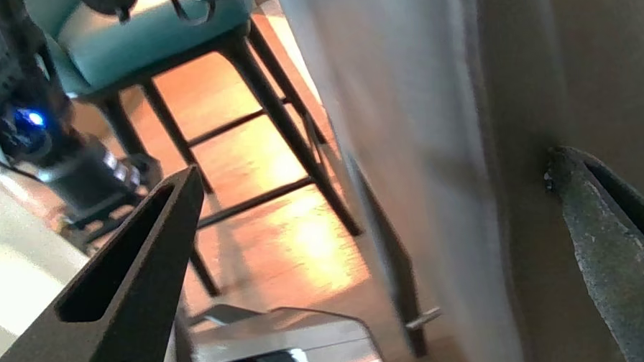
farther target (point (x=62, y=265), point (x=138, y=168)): point (x=138, y=168)
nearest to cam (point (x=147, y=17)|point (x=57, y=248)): point (x=57, y=248)
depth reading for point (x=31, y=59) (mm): 518
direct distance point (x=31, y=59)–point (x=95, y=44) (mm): 210
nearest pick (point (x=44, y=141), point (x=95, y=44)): point (x=44, y=141)
